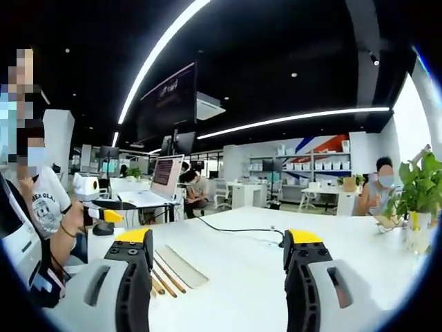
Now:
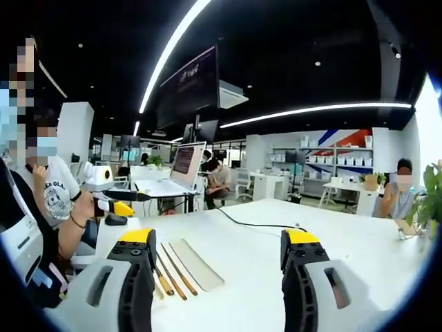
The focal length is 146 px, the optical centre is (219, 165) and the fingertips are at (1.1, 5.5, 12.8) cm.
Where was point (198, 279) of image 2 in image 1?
[185, 279]
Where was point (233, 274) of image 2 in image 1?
[217, 274]
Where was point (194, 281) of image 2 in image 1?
[181, 280]
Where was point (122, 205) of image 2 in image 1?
[111, 212]
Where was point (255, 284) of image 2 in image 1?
[238, 282]
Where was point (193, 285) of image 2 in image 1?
[180, 284]
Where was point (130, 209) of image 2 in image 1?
[119, 216]
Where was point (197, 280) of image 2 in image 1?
[183, 280]
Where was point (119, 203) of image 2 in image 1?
[108, 211]
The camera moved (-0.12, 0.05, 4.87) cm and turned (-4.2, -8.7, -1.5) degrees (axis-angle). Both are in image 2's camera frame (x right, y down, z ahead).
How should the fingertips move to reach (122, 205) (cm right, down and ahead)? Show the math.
Match in image 1: (111, 212)
Lens distortion: too large to triangulate
Depth ≈ 26.2 cm
Right of the camera ≈ -21.4 cm
Down from the camera ≈ 8.6 cm
From the fingertips = (right, down, depth) - fingertips = (-21.4, 8.6, 26.2) - (1.1, 5.5, 12.8) = (-22.5, 3.1, 13.4) cm
Would closing now pinch that exact spot? no
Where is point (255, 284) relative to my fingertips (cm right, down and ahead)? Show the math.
Match in image 1: (238, 282)
Lens distortion: too large to triangulate
Depth ≈ 24.1 cm
Right of the camera ≈ 8.3 cm
Down from the camera ≈ 26.9 cm
From the fingertips = (right, down, depth) - fingertips = (8.3, 26.9, 24.1) - (1.1, 5.5, 12.8) = (7.2, 21.4, 11.3) cm
Would closing now pinch that exact spot? no
